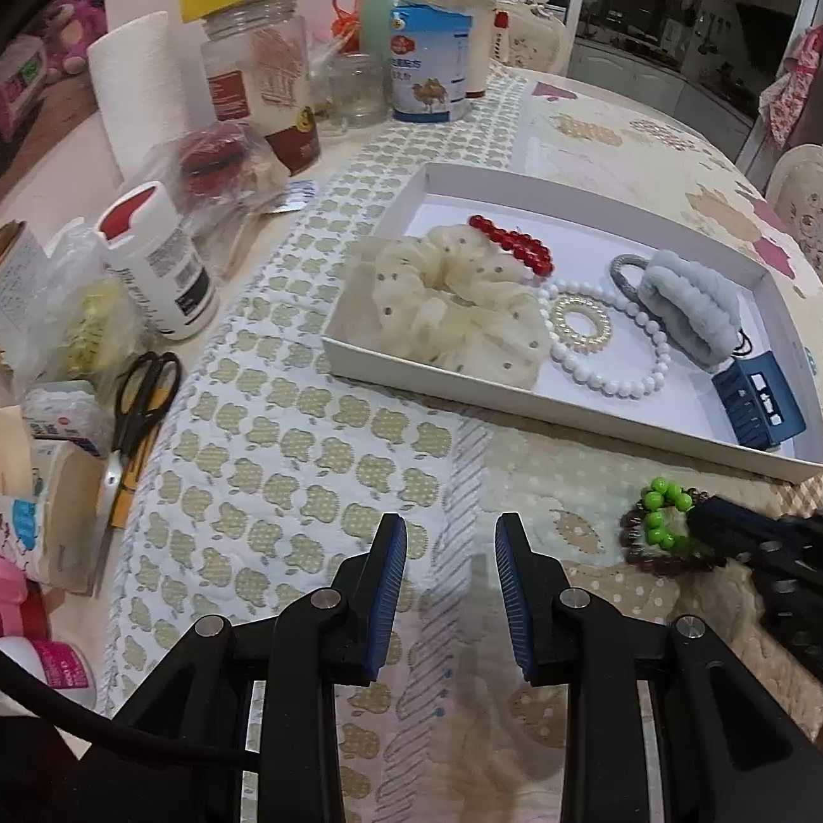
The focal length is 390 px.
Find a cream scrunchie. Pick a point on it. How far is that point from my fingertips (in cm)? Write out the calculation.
Where the fingertips would meet: pixel (452, 527), depth ≈ 13.1 cm
Cream scrunchie: pixel (453, 304), depth ≈ 20.2 cm
Forward = object depth - fingertip depth = 20.2 - 13.1 = 7.1 cm
Right of the fingertips ≈ 0.1 cm
Down from the fingertips ≈ -10.0 cm
Distance = √(forward² + right² + down²) = √(7.1² + 0.1² + (-10.0)²) = 12.3 cm
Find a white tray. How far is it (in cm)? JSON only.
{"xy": [587, 230], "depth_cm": 29.0}
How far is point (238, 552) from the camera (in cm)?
16.7
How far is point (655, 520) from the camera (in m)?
0.176
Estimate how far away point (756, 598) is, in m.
0.167
